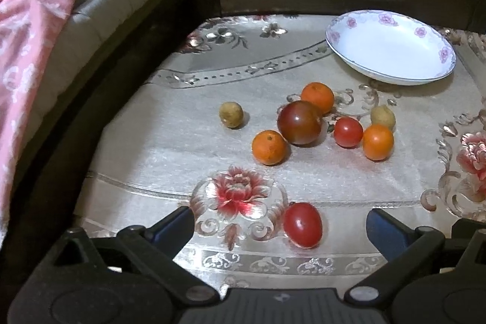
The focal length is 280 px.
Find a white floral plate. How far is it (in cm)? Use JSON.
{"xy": [392, 48], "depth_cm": 36.3}
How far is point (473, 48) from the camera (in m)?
0.378
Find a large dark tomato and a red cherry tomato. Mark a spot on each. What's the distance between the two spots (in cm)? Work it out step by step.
Large dark tomato: pixel (298, 121), depth ≈ 24.8 cm
Red cherry tomato: pixel (348, 133), depth ≈ 25.3 cm
Gap across the image ≈ 4.8 cm
Depth gap = 25.3 − 24.8 = 0.5 cm
Distance = √(gap across the image² + depth gap²) = √(4.8² + 0.5²) = 4.8 cm
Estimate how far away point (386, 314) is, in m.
0.053
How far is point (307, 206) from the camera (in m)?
0.204
